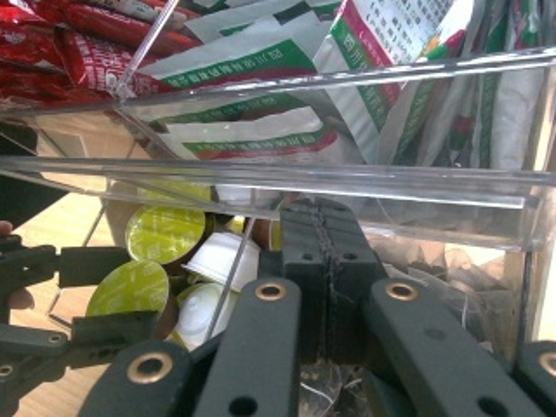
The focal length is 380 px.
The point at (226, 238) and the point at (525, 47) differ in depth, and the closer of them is the point at (525, 47).
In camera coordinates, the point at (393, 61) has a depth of 11.8 centimeters.
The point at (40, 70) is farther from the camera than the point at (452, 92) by 4.1 centimeters.
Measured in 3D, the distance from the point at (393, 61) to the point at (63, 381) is 33.0 centimeters.
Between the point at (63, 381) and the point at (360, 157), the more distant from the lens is the point at (63, 381).
